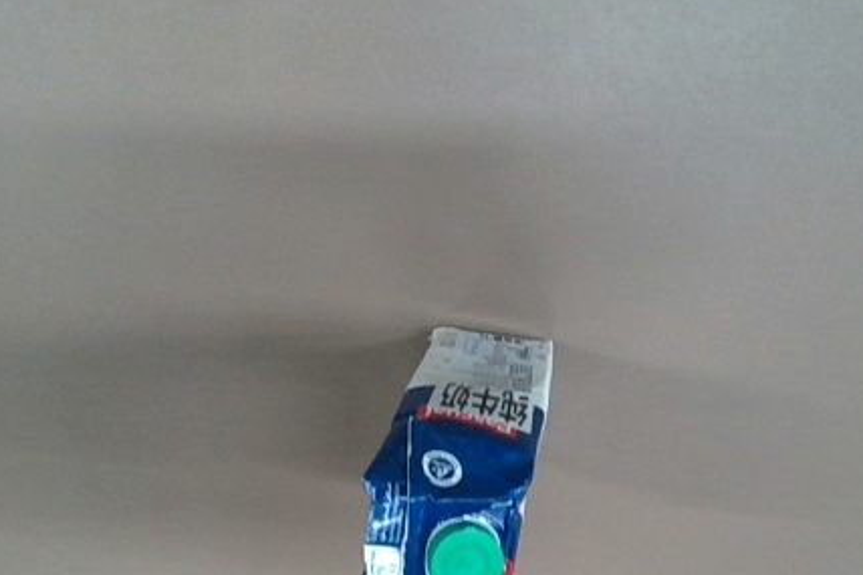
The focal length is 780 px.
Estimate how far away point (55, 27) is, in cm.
44.7
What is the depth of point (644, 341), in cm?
47.9
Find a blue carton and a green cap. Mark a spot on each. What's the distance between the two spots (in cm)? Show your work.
Blue carton: at (450, 473), depth ~ 32.5 cm
Green cap: at (464, 549), depth ~ 31.4 cm
Offset across the image ~ 3.0 cm
Depth offset = 32.5 - 31.4 = 1.1 cm
Straight-line distance = sqrt(offset across the image**2 + depth offset**2) = sqrt(3.0**2 + 1.1**2) = 3.2 cm
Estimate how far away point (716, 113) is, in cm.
42.6
